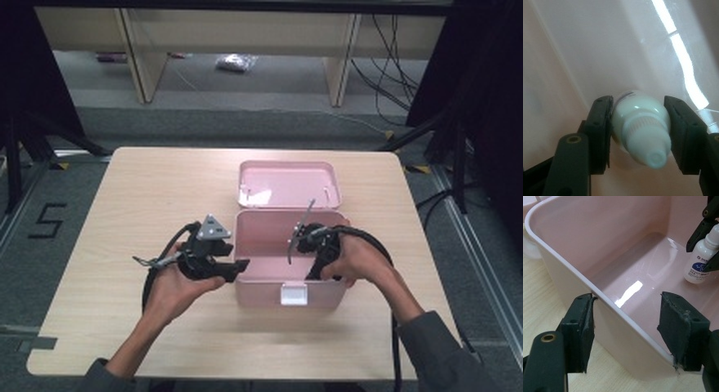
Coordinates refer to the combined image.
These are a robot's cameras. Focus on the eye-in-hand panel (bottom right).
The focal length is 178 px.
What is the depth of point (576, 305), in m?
0.086
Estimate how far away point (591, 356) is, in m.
0.201
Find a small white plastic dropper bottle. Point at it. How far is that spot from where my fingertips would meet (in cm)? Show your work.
Where the fingertips would meet: at (628, 306), depth ≈ 11.4 cm
Small white plastic dropper bottle: at (704, 251), depth ≈ 20.1 cm
Ahead = object depth − fingertip depth = 20.1 − 11.4 = 8.7 cm
Right of the fingertips ≈ 9.4 cm
Down from the fingertips ≈ -5.6 cm
Straight-line distance = √(ahead² + right² + down²) = √(8.7² + 9.4² + (-5.6)²) = 14.0 cm
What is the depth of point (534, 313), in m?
0.223
